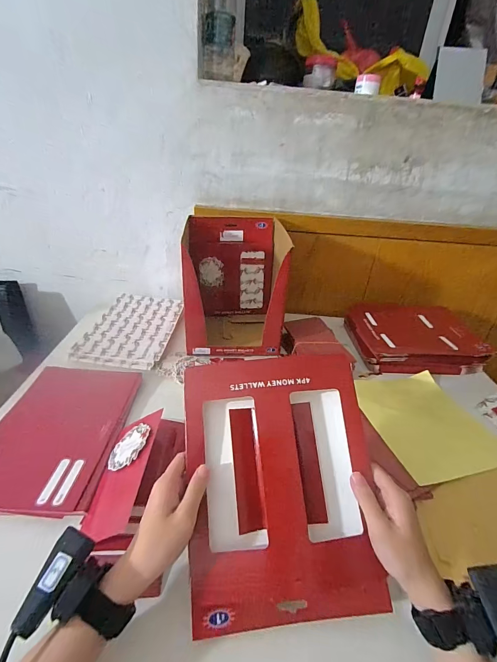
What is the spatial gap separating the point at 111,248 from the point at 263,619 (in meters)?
0.812

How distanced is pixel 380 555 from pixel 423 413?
32.4 cm

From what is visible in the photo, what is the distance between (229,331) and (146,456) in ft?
1.355

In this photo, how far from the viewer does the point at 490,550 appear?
38.2cm

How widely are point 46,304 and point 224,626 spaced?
0.864m

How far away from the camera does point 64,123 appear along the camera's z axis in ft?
2.320

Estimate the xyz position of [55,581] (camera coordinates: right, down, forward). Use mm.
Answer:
(-155, 200, 256)

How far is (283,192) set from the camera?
75.8cm

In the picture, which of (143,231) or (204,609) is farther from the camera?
(143,231)

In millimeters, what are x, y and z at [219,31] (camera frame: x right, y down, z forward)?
(-58, -606, 647)

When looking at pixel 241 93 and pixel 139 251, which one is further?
pixel 139 251

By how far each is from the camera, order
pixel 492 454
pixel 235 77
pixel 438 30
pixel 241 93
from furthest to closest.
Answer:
pixel 438 30, pixel 235 77, pixel 241 93, pixel 492 454

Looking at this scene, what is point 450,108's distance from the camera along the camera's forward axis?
0.670 m

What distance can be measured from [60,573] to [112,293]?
0.730 metres

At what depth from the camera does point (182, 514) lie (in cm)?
30.3

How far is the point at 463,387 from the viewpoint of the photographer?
0.656 meters

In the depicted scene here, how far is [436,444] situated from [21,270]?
3.394ft

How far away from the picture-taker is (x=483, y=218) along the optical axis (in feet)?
2.476

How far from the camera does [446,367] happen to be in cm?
69.2

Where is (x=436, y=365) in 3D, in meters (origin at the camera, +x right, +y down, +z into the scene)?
(0.407, 0.074, 0.690)

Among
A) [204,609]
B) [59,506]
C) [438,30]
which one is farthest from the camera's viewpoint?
[438,30]

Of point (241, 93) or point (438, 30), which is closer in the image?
point (241, 93)

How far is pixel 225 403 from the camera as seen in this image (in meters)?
0.370
